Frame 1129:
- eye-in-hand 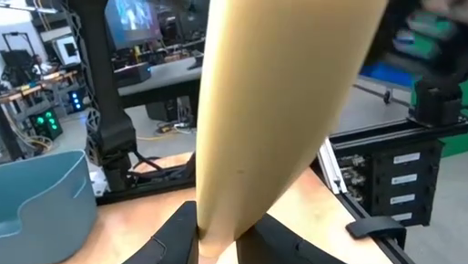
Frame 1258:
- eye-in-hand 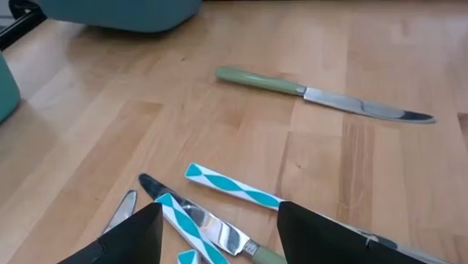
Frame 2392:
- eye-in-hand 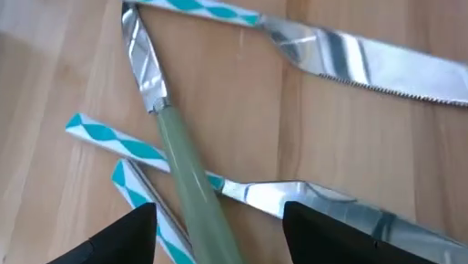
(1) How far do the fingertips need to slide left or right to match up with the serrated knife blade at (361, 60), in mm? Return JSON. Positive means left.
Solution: {"left_mm": -59}
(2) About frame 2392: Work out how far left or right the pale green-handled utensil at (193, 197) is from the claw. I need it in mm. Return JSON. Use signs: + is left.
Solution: {"left_mm": 9}
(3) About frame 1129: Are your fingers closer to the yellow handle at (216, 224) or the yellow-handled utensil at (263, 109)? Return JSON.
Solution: {"answer": "yellow handle"}
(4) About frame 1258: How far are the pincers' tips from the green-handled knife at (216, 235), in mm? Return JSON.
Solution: {"answer_mm": 120}
